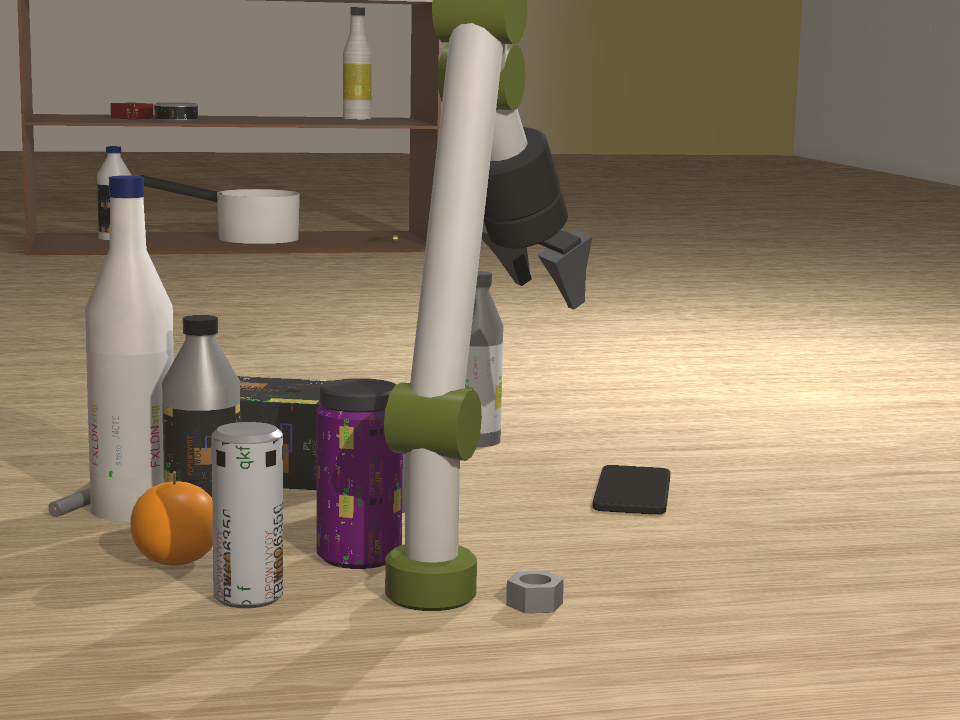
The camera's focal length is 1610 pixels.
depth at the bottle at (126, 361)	1.4 metres.
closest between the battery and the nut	The nut.
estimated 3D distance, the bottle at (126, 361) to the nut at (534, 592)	0.4 metres.
